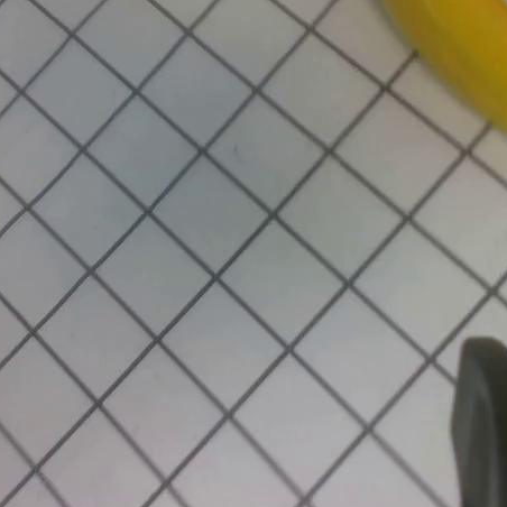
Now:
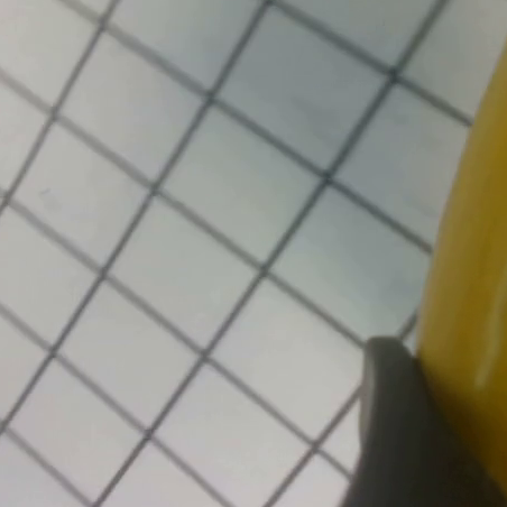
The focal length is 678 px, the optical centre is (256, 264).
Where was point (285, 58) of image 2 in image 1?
[434, 88]
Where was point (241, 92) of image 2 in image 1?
[400, 107]
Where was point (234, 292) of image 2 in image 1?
[382, 244]
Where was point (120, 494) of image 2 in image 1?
[265, 403]
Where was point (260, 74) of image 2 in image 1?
[415, 97]
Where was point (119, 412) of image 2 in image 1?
[273, 334]
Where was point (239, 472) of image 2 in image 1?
[374, 383]
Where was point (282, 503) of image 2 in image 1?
[409, 407]
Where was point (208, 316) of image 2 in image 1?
[359, 261]
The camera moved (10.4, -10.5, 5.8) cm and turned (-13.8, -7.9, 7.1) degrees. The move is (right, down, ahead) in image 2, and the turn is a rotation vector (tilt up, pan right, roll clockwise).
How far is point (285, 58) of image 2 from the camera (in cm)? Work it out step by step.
Match in image 1: (434, 88)
Lens distortion: small
Corrected for the turn = (434, 88) rotated by (13.8, 7.9, -7.1) degrees = (526, -147)
Shift in x = 526 − 285 = 241 px
Pixels from centre = 526 − 256 = 270 px
Depth = (focal length × move right − pixels from centre × move ahead) / shift = (678 × 10.4 − 270 × 5.8) / 241 = (7051.2 − 1566) / 241 = 5485.2 / 241 = 22.8 cm
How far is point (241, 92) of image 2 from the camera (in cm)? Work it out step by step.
Match in image 1: (400, 107)
Lens distortion: small
Corrected for the turn = (400, 107) rotated by (13.8, 7.9, -7.1) degrees = (486, -116)
Shift in x = 486 − 241 = 245 px
Pixels from centre = 486 − 256 = 230 px
Depth = (focal length × move right − pixels from centre × move ahead) / shift = (678 × 10.4 − 230 × 5.8) / 245 = (7051.2 − 1334) / 245 = 5717.2 / 245 = 23.3 cm
